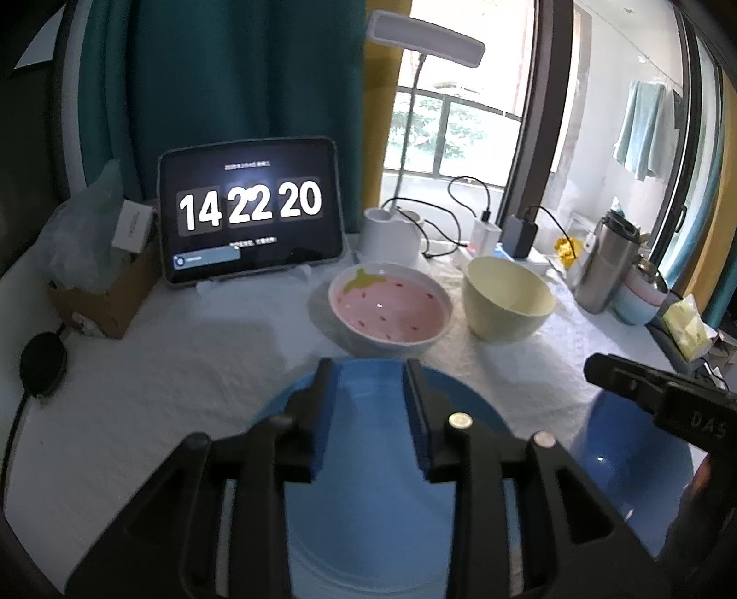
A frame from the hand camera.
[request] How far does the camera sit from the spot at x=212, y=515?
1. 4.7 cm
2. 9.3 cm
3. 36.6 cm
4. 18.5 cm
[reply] 1. 4.7 cm
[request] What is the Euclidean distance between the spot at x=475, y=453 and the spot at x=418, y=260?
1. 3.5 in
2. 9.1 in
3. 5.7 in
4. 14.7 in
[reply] 4. 14.7 in
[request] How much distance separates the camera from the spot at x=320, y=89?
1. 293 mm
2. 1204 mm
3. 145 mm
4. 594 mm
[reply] 1. 293 mm
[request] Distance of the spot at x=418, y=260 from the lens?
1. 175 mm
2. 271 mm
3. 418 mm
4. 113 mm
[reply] 3. 418 mm
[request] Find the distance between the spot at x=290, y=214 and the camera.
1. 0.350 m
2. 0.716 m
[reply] 1. 0.350 m
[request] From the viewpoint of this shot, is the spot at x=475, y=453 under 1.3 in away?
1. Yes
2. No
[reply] 2. No
